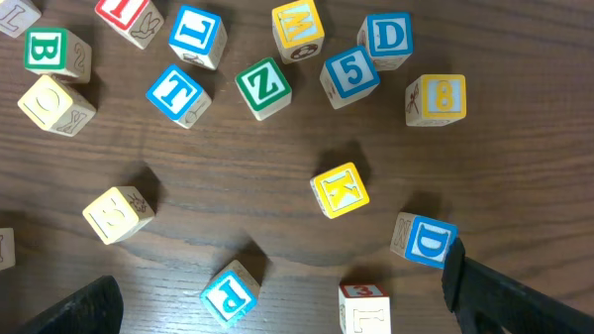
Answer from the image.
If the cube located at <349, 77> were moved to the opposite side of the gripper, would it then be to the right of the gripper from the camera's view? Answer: no
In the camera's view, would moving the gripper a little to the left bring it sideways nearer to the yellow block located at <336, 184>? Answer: no
